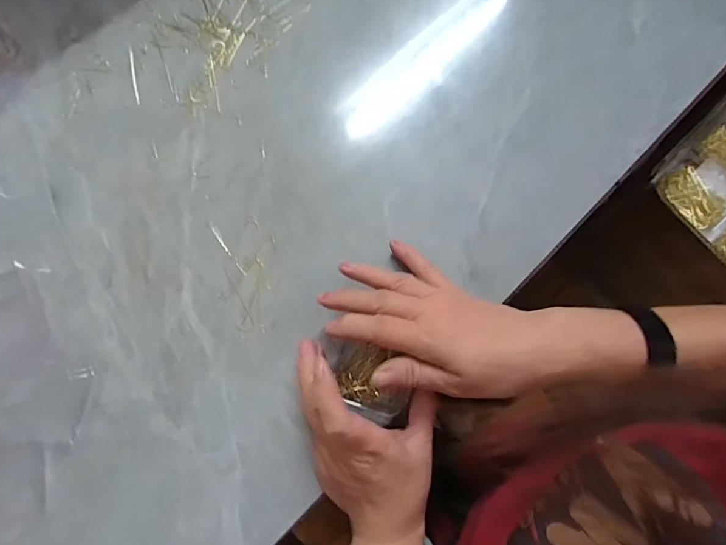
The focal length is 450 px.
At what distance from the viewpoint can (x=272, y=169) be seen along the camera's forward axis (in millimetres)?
401

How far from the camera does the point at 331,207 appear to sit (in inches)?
15.27

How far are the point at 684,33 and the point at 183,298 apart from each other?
51.3 cm

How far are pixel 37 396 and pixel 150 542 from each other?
144 millimetres

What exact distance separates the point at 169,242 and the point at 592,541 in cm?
37.2

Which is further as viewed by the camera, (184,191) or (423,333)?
(184,191)

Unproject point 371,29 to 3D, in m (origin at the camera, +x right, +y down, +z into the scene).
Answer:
(0.009, -0.230, 0.428)

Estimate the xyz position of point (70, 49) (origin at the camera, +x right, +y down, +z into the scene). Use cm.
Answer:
(-26.9, -20.7, 43.9)

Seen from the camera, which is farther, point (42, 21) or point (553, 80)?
point (42, 21)

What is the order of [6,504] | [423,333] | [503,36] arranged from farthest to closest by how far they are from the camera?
[503,36]
[6,504]
[423,333]

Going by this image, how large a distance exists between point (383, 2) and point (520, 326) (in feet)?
1.10

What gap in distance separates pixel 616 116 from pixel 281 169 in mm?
304

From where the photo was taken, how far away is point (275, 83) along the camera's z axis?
1.377ft

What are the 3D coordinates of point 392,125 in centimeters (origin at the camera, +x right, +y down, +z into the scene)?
(2.7, -13.0, 39.7)

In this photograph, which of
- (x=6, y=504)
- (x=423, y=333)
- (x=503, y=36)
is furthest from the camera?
(x=503, y=36)

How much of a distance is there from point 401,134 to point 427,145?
25 millimetres

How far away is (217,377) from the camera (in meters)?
0.37

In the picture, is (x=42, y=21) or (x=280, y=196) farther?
(x=42, y=21)

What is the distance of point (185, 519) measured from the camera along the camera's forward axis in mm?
350

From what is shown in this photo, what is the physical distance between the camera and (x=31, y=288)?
15.53 inches

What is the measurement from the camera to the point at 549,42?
403 millimetres

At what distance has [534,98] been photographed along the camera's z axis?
1.301 ft

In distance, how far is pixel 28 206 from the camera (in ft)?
1.35
